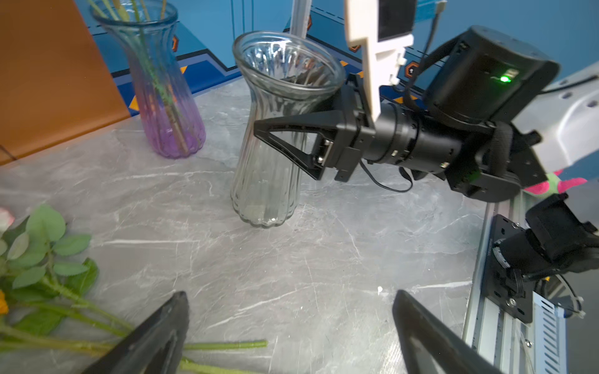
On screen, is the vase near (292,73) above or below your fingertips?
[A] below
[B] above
B
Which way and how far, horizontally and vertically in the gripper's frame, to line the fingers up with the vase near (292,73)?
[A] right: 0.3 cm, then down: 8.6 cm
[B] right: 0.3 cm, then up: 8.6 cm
B
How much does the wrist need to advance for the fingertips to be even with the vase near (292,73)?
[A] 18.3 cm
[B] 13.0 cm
A
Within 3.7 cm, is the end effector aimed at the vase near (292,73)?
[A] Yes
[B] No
B
